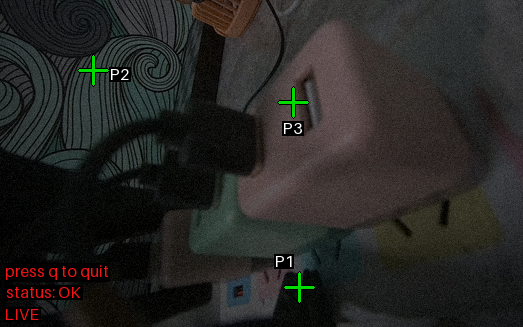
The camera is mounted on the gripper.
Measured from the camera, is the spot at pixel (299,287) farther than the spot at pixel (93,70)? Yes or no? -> no
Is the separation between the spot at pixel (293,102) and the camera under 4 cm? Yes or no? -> no
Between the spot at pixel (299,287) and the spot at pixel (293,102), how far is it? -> 6.0 cm
